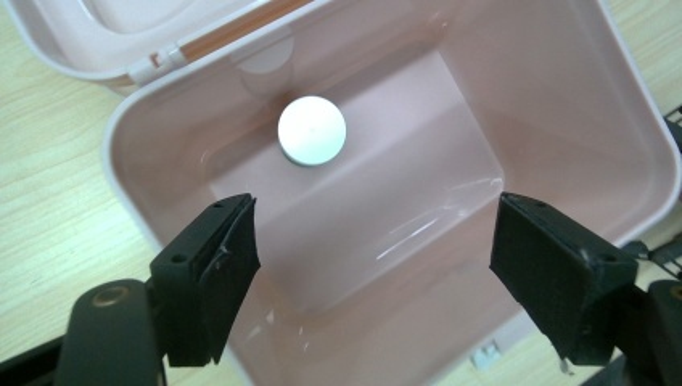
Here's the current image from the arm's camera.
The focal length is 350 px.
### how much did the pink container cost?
I can't tell its price from a photo.

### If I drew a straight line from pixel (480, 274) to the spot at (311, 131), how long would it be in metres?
roughly 0.127 metres

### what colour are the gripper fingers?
Black

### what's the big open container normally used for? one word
Storage

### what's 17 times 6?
17 times 6 is 102.

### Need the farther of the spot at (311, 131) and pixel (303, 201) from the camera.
Pixel (303, 201) is the farther one.

